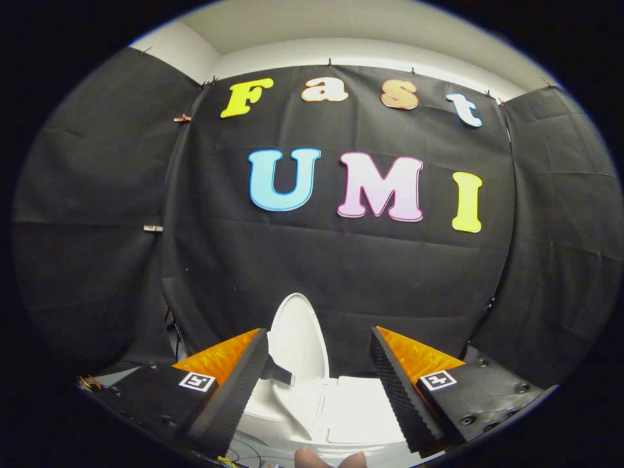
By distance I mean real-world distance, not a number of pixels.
1. I'm wondering how far the point at (331, 179) is from the point at (199, 182). Tell me briefly.
approx 690 mm
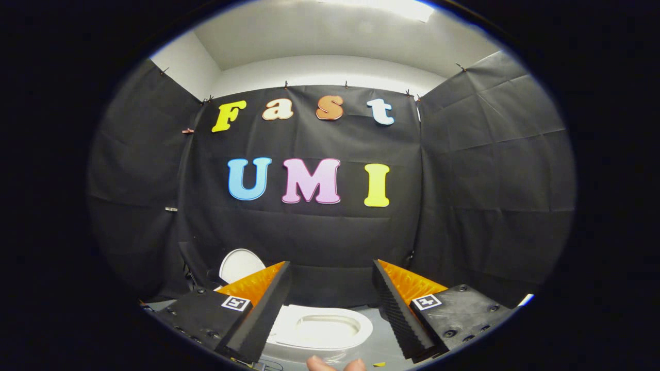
2. I'm wondering how far the point at (317, 119) is from the point at (199, 238). Tell me briefly.
approx 1414 mm
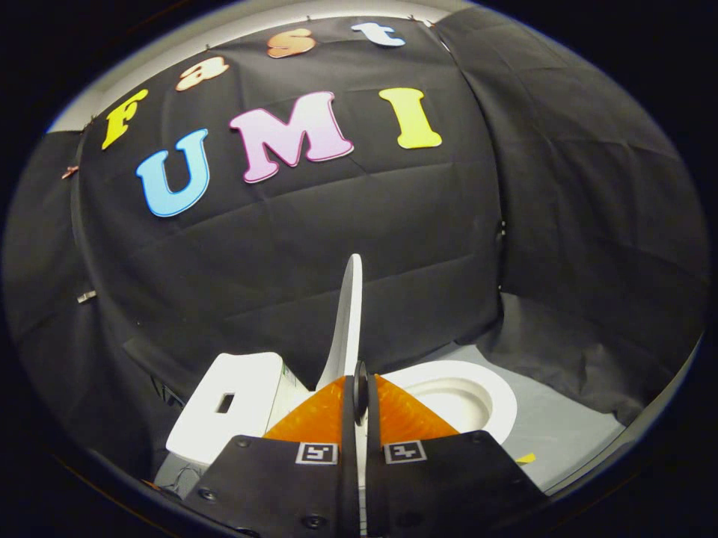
3. I'm wondering how far the white tank at (227, 409) is from the black cloth wall at (339, 232). Tell me briefly.
approx 684 mm
